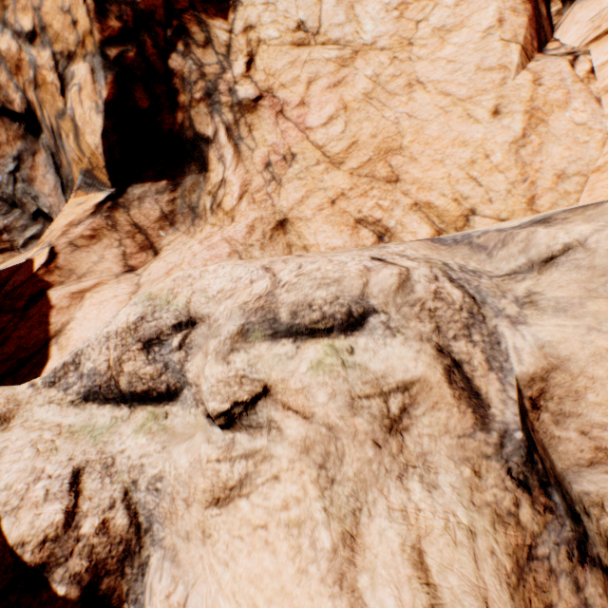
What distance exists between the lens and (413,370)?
8.50 feet

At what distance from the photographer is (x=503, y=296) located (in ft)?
9.10

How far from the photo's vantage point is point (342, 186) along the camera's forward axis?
802cm

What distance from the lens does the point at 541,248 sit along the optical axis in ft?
8.87

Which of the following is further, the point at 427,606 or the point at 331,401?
the point at 331,401

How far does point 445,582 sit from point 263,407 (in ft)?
6.39

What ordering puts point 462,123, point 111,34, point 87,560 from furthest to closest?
point 111,34 > point 462,123 > point 87,560

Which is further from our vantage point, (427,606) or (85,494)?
(85,494)

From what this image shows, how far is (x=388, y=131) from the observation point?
8438 mm

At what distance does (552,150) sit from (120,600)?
11255 mm

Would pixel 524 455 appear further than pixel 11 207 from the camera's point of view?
No

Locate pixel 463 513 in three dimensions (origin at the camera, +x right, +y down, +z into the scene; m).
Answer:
(1.13, 1.49, 2.17)

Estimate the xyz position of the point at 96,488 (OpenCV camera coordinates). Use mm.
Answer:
(-2454, 2184, 3594)

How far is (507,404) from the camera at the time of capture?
2301 millimetres

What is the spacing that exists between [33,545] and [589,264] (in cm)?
589

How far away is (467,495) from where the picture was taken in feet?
7.29

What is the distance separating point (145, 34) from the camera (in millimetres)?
8930

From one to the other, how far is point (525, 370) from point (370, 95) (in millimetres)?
9352

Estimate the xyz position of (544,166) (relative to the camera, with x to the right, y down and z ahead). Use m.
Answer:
(5.72, -3.26, 7.21)

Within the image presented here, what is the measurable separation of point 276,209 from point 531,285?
258 inches

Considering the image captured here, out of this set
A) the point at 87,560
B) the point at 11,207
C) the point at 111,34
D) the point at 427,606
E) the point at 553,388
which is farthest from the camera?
the point at 11,207

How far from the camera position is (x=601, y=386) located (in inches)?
85.7

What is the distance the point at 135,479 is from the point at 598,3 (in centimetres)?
1610
